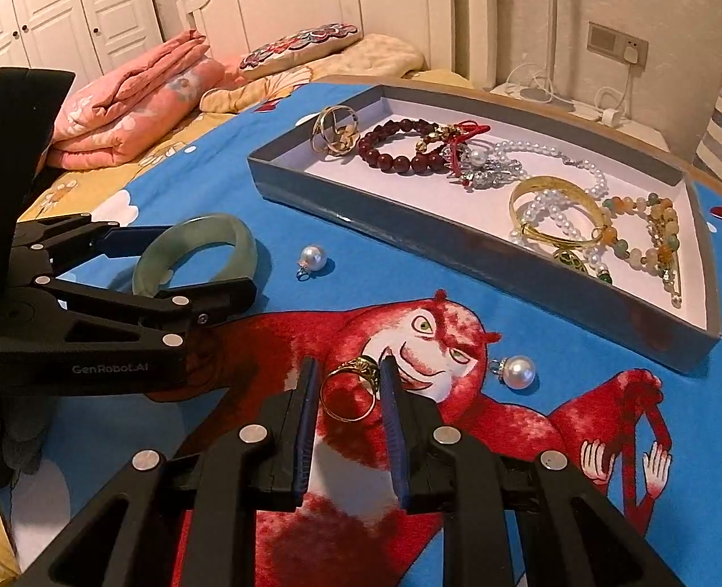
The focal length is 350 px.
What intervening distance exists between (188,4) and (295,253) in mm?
1943

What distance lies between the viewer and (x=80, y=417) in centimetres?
13.3

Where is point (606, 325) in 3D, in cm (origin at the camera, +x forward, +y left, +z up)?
(13.2, -11.3, -1.6)

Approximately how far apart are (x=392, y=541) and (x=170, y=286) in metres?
0.179

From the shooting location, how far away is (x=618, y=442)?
10.6 cm

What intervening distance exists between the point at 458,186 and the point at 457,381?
0.138 metres

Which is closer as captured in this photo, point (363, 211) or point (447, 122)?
point (363, 211)

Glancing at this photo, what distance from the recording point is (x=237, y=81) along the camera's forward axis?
3.002 ft

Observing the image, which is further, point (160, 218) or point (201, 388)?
point (160, 218)

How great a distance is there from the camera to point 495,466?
0.063m

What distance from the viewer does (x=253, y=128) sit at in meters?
0.325

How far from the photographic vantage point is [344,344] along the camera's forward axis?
15.3cm

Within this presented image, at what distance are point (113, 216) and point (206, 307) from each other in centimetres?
20.6

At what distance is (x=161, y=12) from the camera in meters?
1.358

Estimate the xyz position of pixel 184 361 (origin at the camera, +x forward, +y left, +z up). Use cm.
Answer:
(10.8, 6.0, -2.4)

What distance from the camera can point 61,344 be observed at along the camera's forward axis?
7.9cm

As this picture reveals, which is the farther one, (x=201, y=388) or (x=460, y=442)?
(x=201, y=388)

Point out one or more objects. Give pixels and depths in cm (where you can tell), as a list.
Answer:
- small gold ring (347, 391)
- folded pink quilt (134, 99): 74.6 cm
- grey tray (402, 237): 17.9 cm
- pale green jade bangle (194, 242)
- embroidered pillow (300, 42): 75.5 cm
